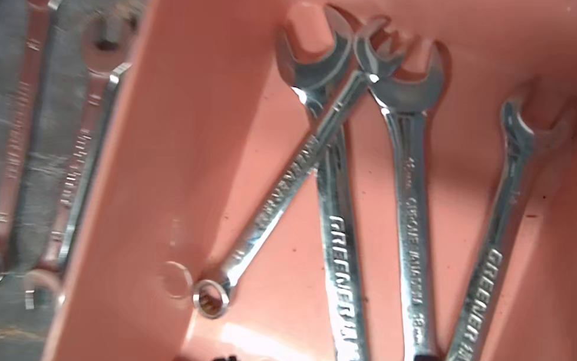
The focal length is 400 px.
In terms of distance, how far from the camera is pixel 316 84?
0.179m

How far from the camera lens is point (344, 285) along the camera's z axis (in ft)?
0.603

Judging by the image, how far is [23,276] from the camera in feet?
0.756

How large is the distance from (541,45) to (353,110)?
0.077 meters

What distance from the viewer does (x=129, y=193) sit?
0.133 meters

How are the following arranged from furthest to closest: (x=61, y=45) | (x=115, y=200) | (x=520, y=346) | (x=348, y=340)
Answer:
(x=61, y=45)
(x=348, y=340)
(x=520, y=346)
(x=115, y=200)

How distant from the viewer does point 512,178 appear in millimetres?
162

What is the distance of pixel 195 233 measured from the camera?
183mm

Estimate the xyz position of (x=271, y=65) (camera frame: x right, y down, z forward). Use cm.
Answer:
(-0.7, -5.1, 18.7)

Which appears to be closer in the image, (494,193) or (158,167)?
(158,167)

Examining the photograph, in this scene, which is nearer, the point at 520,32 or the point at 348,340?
the point at 520,32

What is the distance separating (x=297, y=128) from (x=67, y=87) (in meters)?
0.127

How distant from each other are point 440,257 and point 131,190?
0.129m

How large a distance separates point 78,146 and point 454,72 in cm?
19.1

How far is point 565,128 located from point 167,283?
17.7cm

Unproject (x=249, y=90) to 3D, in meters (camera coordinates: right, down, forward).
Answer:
(-0.017, -0.038, 0.177)

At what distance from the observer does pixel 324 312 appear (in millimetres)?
189

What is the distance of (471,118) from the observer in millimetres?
167

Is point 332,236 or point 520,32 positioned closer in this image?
point 520,32

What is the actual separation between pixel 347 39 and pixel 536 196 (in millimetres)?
103

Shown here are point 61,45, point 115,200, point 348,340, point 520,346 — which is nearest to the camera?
point 115,200

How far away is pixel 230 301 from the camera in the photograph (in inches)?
7.91

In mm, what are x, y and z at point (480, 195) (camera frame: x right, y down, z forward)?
(84, 6, 168)
